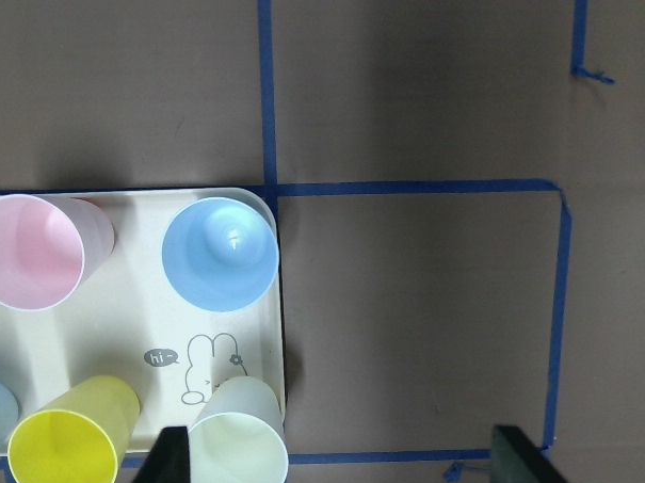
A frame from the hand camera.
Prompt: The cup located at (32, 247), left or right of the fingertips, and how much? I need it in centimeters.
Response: 21.7 centimeters left.

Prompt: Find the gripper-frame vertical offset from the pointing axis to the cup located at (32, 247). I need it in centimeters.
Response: 4.1 centimeters up.

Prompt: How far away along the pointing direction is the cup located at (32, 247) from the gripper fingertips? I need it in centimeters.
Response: Approximately 20.9 centimeters.

